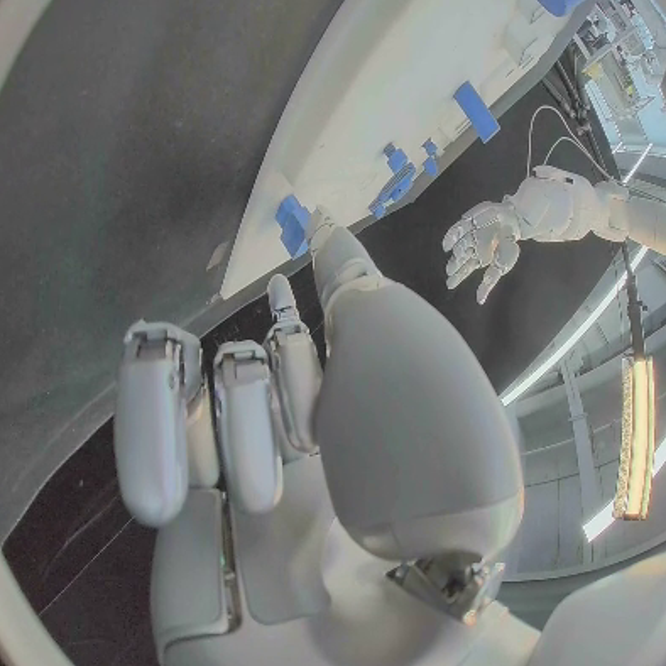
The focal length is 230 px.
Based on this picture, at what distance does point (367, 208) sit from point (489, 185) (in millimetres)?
671

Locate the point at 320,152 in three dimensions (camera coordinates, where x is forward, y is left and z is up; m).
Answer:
(0.094, 0.007, 0.067)

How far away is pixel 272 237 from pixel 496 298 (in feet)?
3.825

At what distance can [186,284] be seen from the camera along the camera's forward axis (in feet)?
0.423

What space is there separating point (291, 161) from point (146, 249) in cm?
7.3

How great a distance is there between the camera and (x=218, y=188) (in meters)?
0.088

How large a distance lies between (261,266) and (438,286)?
99.8 centimetres

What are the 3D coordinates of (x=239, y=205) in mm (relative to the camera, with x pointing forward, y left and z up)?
(110, 51, 54)

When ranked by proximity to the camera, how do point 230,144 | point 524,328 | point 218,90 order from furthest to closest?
point 524,328 → point 230,144 → point 218,90

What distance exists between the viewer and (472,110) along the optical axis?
0.371ft

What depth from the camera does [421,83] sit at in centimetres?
8.4

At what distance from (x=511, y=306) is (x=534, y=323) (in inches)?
7.71

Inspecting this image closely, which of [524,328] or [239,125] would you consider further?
[524,328]

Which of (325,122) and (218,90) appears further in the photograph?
(325,122)

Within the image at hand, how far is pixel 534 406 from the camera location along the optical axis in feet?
7.236

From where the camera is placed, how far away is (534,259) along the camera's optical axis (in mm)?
837

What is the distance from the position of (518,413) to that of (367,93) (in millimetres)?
3356

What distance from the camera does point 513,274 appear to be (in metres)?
0.890

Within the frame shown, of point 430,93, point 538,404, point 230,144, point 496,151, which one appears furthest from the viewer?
point 538,404

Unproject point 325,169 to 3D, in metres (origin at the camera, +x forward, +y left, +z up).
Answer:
(0.112, 0.005, 0.071)

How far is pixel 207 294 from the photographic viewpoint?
16.5 cm

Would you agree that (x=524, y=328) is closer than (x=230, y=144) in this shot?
No

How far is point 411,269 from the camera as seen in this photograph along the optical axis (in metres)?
0.997
